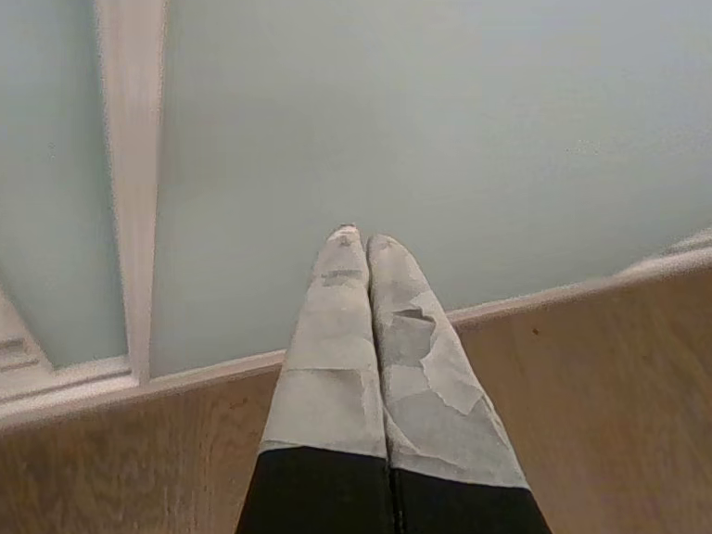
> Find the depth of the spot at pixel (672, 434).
Approx. 100.5 cm
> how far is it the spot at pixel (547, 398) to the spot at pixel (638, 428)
Approx. 14.5 cm
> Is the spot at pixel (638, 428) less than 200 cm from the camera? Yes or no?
Yes
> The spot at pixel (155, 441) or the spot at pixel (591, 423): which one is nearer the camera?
The spot at pixel (155, 441)
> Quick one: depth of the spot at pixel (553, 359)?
Approx. 105.9 cm
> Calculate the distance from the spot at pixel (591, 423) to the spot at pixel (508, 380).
Approx. 15.0 cm
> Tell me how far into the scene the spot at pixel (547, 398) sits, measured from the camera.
Approx. 105.7 cm
